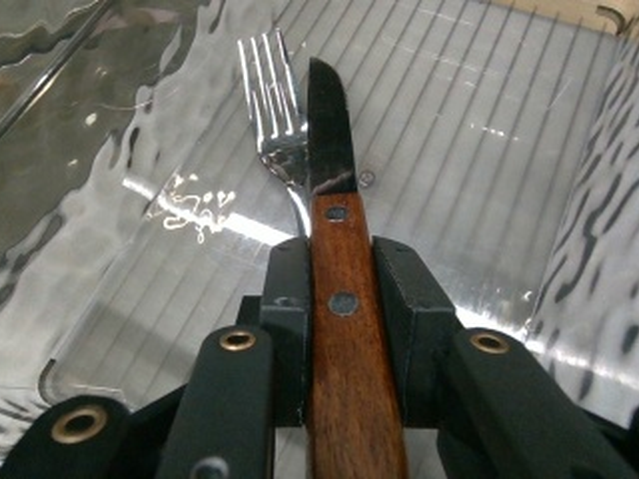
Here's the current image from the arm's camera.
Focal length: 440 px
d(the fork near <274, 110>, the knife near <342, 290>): 12cm
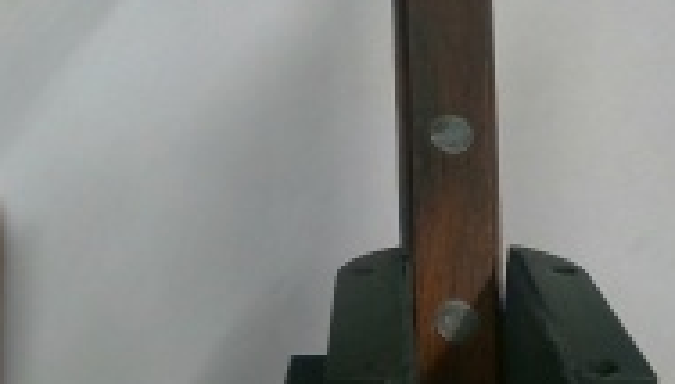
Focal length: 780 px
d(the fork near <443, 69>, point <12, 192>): 11cm
